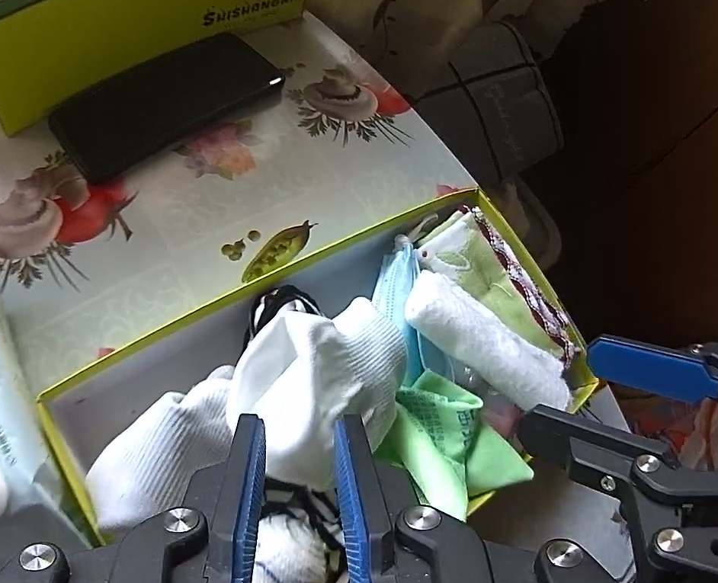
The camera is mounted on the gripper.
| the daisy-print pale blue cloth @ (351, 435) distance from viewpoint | not in frame |
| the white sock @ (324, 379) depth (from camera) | 0.184 m |
